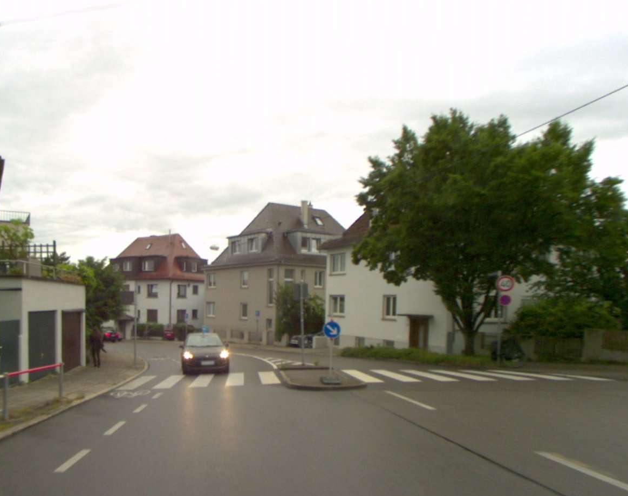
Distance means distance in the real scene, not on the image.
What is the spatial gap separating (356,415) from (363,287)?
2609 centimetres

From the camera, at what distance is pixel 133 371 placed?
17777 mm

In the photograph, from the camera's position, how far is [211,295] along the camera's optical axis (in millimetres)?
50812

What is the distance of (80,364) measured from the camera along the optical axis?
17.1 metres

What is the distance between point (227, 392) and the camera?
464 inches

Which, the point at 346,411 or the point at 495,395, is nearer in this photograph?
the point at 346,411

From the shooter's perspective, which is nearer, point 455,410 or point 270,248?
point 455,410

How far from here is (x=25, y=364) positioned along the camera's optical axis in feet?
38.3

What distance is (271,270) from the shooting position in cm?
4438

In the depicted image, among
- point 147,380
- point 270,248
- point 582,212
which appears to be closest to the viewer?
point 147,380

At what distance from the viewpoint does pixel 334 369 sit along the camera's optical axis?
58.6ft

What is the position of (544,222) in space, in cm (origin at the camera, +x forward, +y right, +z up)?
(2105, 794, 69)

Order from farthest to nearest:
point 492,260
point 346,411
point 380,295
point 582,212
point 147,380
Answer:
point 380,295
point 492,260
point 582,212
point 147,380
point 346,411

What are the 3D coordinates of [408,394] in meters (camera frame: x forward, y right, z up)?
(11.67, 2.01, -3.35)

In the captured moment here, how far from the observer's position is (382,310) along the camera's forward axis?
33.1 m

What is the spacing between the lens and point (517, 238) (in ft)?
69.2

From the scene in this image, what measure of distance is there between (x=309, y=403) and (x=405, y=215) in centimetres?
1312

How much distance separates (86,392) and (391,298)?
2415cm

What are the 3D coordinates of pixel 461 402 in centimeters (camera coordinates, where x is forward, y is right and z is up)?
(1045, 279, -311)

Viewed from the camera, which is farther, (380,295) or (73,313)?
(380,295)

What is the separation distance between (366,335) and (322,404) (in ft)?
80.3

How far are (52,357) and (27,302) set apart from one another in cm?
266

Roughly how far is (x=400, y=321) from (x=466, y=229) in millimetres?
10554
